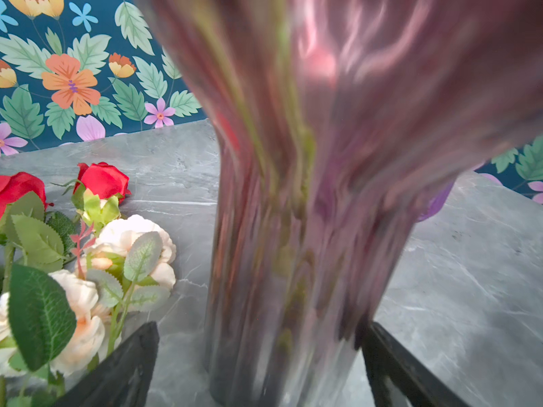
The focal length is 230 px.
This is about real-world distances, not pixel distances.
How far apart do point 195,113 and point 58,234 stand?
356mm

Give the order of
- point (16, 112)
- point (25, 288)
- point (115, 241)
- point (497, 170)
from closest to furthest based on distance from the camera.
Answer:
point (25, 288), point (115, 241), point (16, 112), point (497, 170)

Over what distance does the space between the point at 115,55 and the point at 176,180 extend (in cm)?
24.0

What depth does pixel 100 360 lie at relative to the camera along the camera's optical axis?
0.152 m

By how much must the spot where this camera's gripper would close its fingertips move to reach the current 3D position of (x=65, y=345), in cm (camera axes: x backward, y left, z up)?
(-3.1, 11.3, -2.4)

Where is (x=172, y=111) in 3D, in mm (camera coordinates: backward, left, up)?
(-465, 207, 179)

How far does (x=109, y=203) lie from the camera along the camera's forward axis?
0.656 ft

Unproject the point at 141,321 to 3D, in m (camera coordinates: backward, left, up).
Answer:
(-0.188, 0.112, -0.094)

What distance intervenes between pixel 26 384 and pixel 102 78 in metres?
0.407

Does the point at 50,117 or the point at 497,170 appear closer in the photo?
the point at 50,117

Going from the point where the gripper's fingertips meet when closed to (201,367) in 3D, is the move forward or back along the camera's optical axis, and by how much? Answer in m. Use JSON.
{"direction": "forward", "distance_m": 0.076}

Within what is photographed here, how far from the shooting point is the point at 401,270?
252 mm

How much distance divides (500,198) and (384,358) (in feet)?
1.411

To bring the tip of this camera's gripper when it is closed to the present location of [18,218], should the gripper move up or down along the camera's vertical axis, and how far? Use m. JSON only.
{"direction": "up", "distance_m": 0.041}

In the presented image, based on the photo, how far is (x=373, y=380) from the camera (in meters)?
0.087

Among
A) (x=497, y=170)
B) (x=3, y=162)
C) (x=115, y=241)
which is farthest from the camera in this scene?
(x=497, y=170)

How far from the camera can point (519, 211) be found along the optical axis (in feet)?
1.149

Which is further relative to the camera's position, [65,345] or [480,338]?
[480,338]

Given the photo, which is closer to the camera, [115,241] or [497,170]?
[115,241]

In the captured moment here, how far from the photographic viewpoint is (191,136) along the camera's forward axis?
16.59 inches

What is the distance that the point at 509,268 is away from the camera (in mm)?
269

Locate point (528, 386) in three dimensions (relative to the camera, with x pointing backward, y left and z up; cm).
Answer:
(-18.6, -20.2, -13.4)

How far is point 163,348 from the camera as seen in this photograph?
0.575ft

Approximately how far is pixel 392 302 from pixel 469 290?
9.1 cm

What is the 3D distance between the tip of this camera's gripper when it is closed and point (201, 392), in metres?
0.109

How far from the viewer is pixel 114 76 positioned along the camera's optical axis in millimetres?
383

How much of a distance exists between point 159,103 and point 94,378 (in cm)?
47.9
